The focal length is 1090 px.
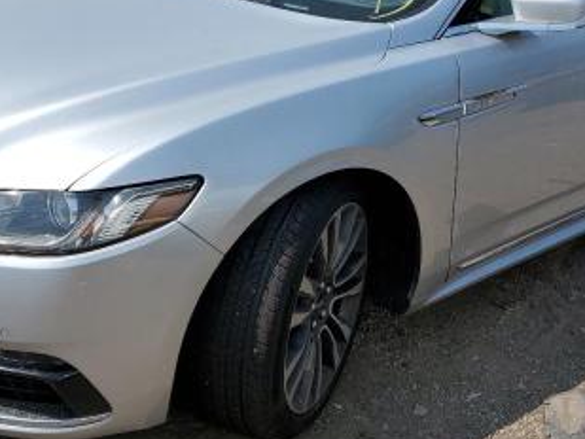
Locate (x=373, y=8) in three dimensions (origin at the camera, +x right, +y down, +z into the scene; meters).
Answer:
(0.25, -0.64, 3.30)

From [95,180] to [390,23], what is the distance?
1141 millimetres

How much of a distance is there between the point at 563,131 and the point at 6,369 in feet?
6.59

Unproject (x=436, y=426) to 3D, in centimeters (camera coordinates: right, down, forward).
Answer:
(43, 62, 330)

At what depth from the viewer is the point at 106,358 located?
260 cm

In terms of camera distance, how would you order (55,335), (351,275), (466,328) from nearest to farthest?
(55,335) < (351,275) < (466,328)

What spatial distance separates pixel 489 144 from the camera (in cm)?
335

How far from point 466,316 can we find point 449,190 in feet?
2.66

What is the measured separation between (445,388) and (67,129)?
1.56 metres

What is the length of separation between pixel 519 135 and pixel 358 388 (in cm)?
95

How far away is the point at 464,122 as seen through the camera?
10.7 ft

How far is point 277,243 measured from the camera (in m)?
2.78

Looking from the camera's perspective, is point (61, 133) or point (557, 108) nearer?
point (61, 133)

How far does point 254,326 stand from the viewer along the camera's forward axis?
2.77m

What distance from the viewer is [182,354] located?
9.31ft

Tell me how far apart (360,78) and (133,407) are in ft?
3.50

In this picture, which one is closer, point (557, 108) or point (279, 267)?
point (279, 267)

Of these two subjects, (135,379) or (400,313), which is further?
(400,313)

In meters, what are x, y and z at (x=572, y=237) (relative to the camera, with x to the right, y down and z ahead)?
(1.02, 0.06, 3.99)

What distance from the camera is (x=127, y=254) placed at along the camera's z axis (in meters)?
2.51

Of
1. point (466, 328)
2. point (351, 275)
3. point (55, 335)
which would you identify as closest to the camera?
point (55, 335)

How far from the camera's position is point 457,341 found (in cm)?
377

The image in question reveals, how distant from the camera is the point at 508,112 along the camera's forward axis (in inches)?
134
